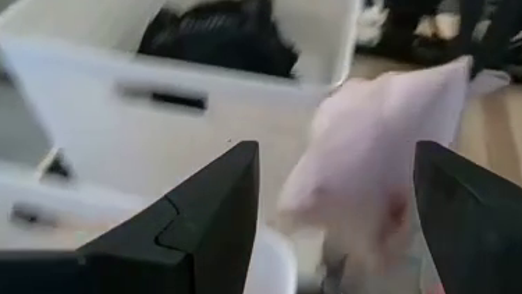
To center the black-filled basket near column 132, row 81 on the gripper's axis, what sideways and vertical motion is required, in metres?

Go 0.155 metres to the left and 0.073 metres down.

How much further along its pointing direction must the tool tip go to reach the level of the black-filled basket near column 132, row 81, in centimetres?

Approximately 26.6 centimetres.

